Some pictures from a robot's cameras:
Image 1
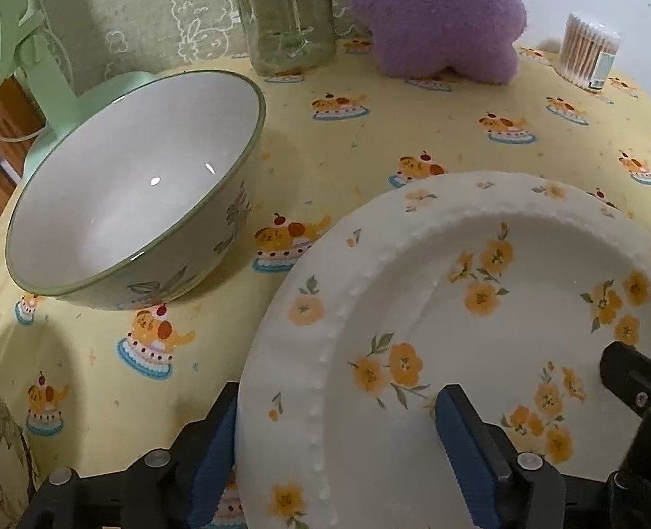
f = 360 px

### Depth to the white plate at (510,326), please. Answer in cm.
12.9

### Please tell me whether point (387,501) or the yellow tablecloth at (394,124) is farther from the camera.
yellow tablecloth at (394,124)

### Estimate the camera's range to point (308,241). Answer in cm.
17.0

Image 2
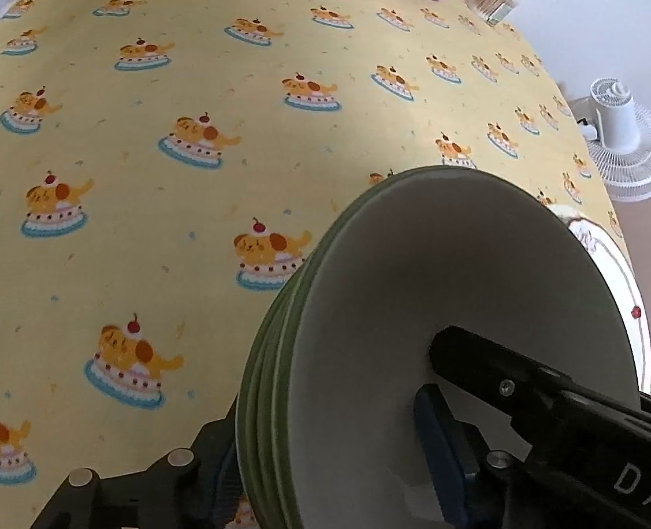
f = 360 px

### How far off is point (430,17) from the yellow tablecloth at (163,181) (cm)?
36.5

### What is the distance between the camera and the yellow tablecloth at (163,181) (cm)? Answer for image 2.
15.9

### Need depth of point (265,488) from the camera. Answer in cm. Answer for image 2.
5.7

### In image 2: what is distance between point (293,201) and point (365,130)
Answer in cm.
7.8

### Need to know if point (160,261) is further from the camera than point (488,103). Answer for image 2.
No

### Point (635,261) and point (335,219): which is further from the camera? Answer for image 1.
point (335,219)

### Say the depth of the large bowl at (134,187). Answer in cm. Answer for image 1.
16.4

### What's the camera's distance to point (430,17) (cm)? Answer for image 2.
33.2

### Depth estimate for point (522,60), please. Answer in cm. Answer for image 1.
26.9

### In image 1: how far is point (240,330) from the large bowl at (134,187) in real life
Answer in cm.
9.5

